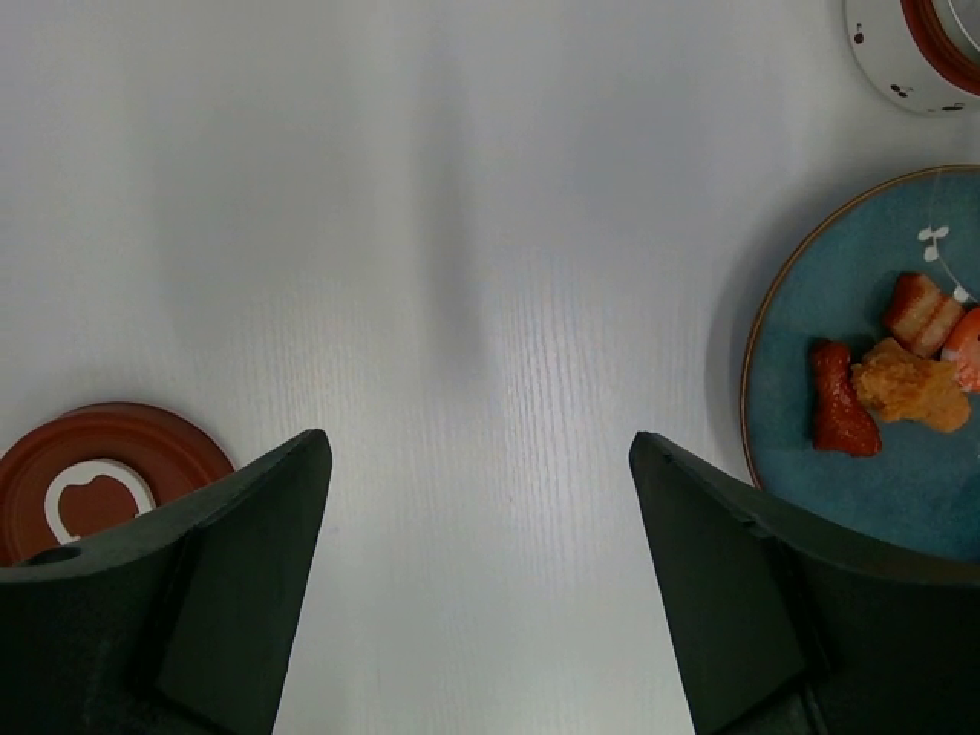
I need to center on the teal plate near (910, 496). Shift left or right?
right

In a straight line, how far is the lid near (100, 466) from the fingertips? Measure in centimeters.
about 22.2 cm

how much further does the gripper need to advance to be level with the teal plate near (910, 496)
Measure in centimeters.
about 7.7 cm

